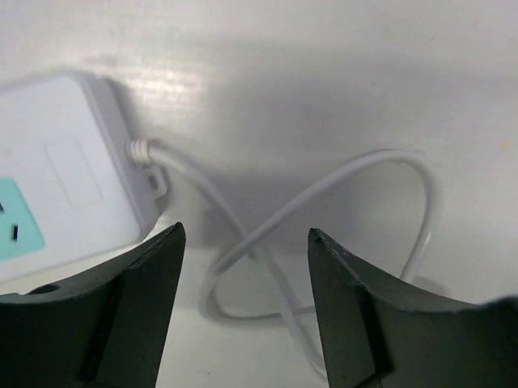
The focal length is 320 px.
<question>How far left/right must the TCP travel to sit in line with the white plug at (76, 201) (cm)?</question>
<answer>left 7.4cm</answer>
